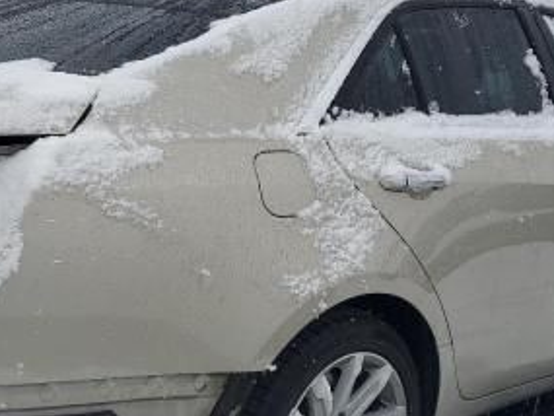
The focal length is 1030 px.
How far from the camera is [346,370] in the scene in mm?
2726

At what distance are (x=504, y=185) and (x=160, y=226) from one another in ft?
4.17

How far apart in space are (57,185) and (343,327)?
893 millimetres

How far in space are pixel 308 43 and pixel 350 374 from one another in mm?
876

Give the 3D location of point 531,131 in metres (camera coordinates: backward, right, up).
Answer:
(-3.32, 0.81, 0.24)

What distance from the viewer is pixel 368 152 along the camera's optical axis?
2.72 meters

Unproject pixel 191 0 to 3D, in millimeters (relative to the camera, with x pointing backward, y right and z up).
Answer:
(-3025, -249, 598)

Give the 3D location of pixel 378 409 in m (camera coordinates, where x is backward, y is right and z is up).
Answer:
(-2.90, 0.28, -0.57)

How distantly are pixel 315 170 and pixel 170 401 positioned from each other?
0.68m

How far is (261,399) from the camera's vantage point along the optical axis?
2506 mm

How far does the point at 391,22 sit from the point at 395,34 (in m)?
0.04

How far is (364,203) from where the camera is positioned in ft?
8.75

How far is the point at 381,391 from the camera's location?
286 centimetres

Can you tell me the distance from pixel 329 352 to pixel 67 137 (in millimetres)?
887

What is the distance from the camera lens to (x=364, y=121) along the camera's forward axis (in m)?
2.78

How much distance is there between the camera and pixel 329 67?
2.74 meters

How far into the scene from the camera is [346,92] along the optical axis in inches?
109

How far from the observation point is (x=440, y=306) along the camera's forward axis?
9.55 ft
